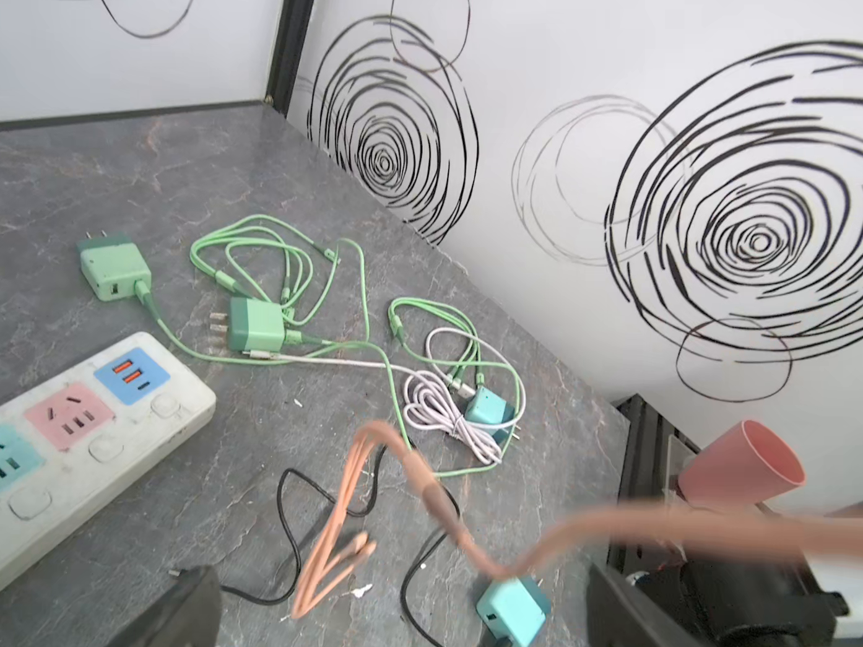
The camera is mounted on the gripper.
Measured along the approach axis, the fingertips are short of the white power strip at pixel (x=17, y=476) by 4 inches.
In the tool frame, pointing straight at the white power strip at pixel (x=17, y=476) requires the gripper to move down.
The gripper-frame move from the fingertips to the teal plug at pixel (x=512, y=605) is 3 inches right, 9 inches down and 5 inches forward.
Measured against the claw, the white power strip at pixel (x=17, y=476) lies left.
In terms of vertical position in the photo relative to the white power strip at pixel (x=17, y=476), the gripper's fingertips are further down.
